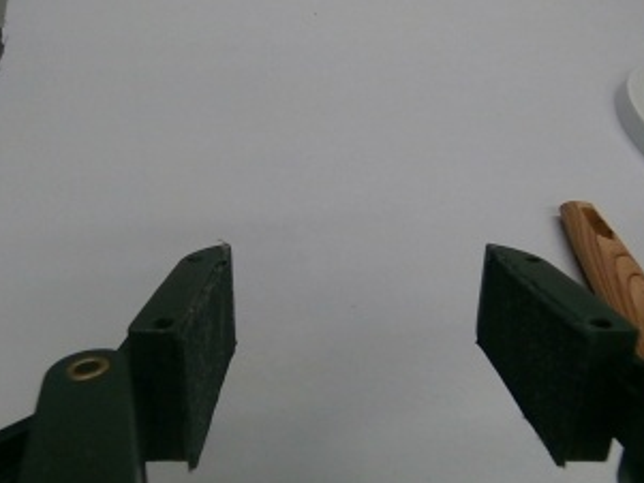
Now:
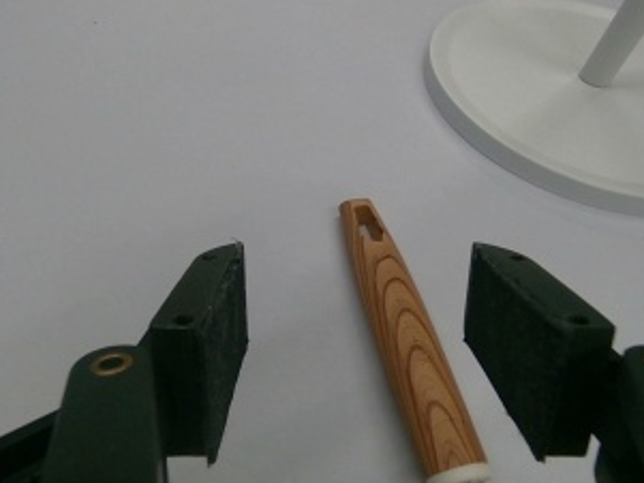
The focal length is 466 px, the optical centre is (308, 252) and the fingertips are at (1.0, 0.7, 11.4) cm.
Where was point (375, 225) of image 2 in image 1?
[603, 225]
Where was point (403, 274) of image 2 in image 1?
[640, 271]
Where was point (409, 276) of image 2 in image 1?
out of view
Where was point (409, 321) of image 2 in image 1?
out of view
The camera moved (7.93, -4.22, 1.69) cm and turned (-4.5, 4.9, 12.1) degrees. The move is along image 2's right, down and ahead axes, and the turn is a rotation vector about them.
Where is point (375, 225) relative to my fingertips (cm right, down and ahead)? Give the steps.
Same point in image 1: (603, 225)
Lens distortion: small
Corrected for the turn = (603, 225) rotated by (4.5, -4.9, -12.1) degrees = (538, 135)
Disparity in x = 538 - 375 = 163 px
Pixels from centre = 538 - 308 = 230 px
Depth = (focal length · move right - pixels from centre · move ahead) / disparity = (466 · 7.93 - 230 · 1.69) / 163 = (3695.38 - 388.7) / 163 = 3306.68 / 163 = 20.3 cm
Right of the camera = (x - centre x) · depth / focal length = (375 - 308) · 20.3 / 466 = 2.9 cm
Down from the camera = (y - centre y) · depth / focal length = (225 - 252) · 20.3 / 466 = -1.2 cm
Offset = (right, down, depth) - fingertips = (2.9, -1.2, 20.3) - (1.0, 0.7, 11.4) = (1.9, -1.9, 8.9) cm
Between the fingers? no
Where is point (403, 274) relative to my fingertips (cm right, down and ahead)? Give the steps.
Same point in image 1: (640, 271)
Lens distortion: small
Corrected for the turn = (640, 271) rotated by (4.5, -4.9, -12.1) degrees = (578, 172)
Disparity in x = 578 - 403 = 175 px
Pixels from centre = 578 - 308 = 270 px
Depth = (focal length · move right - pixels from centre · move ahead) / disparity = (466 · 7.93 - 270 · 1.69) / 175 = (3695.38 - 456.3) / 175 = 3239.08 / 175 = 18.5 cm
Right of the camera = (x - centre x) · depth / focal length = (403 - 308) · 18.5 / 466 = 3.8 cm
Down from the camera = (y - centre y) · depth / focal length = (274 - 252) · 18.5 / 466 = 0.9 cm
Offset = (right, down, depth) - fingertips = (3.8, 0.9, 18.5) - (1.0, 0.7, 11.4) = (2.8, 0.2, 7.1) cm
Between the fingers? no
